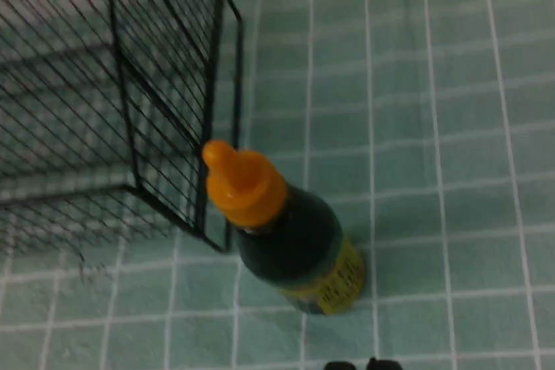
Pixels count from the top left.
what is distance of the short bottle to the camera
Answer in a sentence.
The z-distance from the camera to the short bottle is 11.9 inches.
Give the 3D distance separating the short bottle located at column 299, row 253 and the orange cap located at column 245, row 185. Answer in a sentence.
Between the short bottle located at column 299, row 253 and the orange cap located at column 245, row 185, the distance is 2.2 inches.
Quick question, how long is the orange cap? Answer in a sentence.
Based on the photo, the length of the orange cap is estimated at 1.8 inches.
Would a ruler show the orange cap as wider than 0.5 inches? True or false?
true
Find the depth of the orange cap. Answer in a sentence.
Looking through the camera, the orange cap is about 10.1 inches away.
